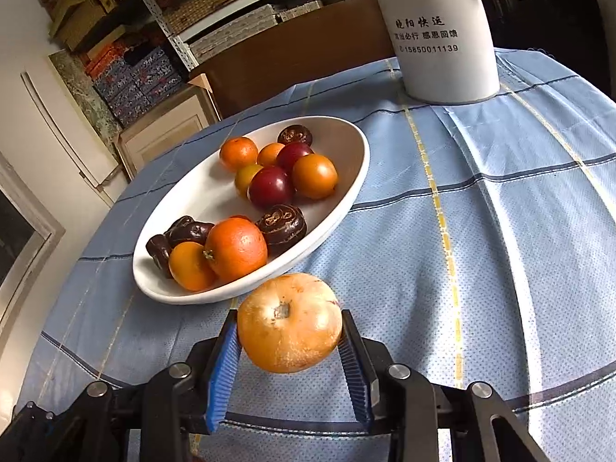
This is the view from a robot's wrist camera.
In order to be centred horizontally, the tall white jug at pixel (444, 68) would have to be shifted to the left.
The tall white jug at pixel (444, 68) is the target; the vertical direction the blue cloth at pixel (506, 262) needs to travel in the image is up.
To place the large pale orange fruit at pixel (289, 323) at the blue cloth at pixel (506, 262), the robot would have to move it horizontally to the right in the image.
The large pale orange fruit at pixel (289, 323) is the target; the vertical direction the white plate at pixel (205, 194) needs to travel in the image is down.
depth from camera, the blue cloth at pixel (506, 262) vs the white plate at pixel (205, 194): closer
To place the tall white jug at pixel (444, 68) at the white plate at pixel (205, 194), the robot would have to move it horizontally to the left in the image.
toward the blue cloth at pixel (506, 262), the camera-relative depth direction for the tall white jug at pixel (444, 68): closer
